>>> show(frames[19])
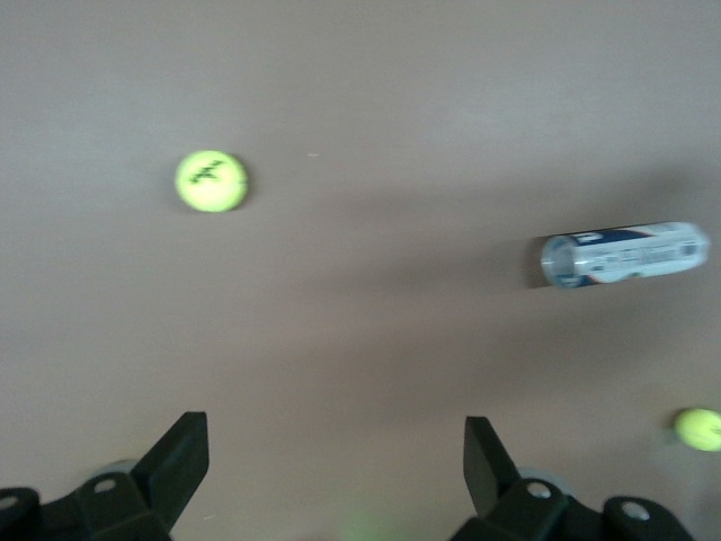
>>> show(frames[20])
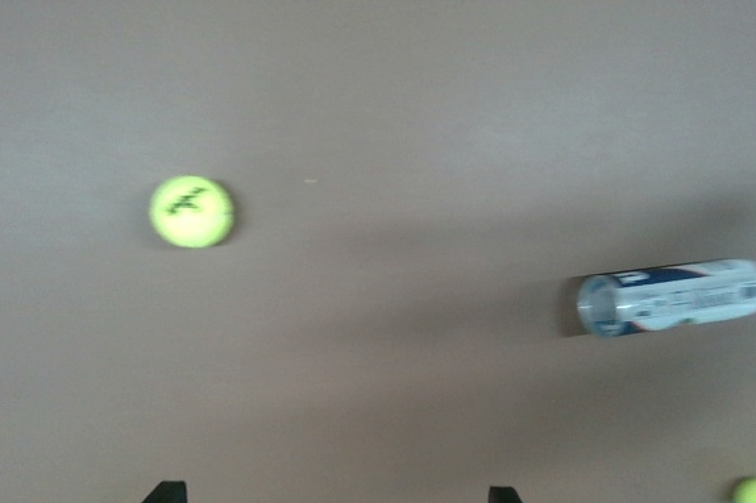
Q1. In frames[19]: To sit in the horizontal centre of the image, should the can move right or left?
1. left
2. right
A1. 1

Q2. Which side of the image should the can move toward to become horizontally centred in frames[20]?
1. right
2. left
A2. 2

